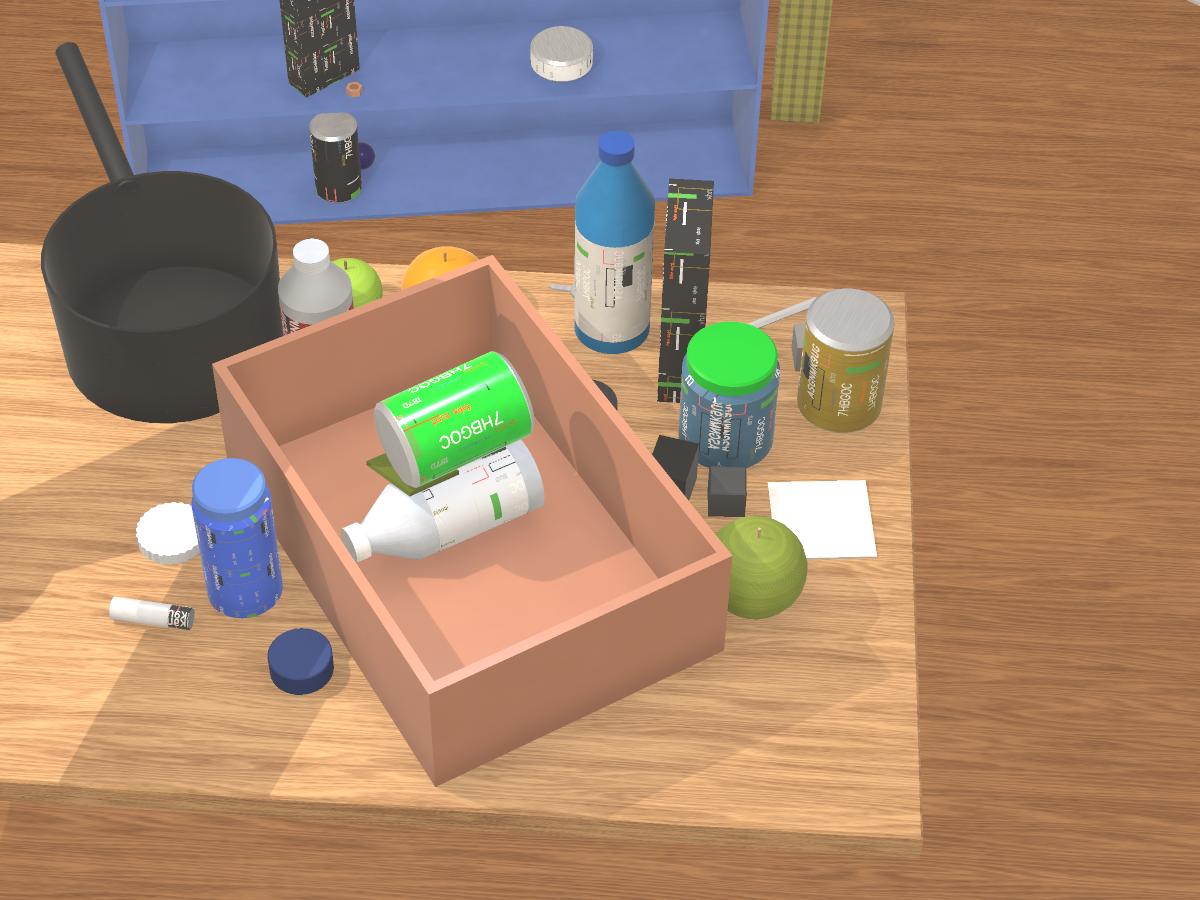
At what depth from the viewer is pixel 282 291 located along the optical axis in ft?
6.55

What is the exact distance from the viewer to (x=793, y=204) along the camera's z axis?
10.987 ft

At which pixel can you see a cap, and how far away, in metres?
(168, 534), 1.934 metres

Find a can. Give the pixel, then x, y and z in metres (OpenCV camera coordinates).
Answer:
(845,360), at (0.205, -0.075, 1.962)

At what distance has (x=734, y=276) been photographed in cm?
325.0

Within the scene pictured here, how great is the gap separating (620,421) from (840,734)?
30.2cm

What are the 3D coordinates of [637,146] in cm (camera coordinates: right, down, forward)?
(5.4, -44.1, 341.7)

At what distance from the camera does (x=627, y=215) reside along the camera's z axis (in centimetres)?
197.7

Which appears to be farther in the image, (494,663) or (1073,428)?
(1073,428)

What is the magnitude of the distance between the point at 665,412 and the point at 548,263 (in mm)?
1242

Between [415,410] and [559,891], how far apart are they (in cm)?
93.0

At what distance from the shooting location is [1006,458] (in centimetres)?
303.3

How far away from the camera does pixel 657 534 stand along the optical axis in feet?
6.18

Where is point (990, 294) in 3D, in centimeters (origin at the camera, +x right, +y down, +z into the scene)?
(53.7, -21.4, 323.3)

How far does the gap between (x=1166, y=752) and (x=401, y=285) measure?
3.827ft

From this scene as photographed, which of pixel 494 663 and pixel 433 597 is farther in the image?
pixel 433 597

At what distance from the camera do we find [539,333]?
1949 millimetres

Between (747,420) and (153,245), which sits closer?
(747,420)

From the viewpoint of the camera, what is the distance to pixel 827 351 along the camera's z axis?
6.437 ft
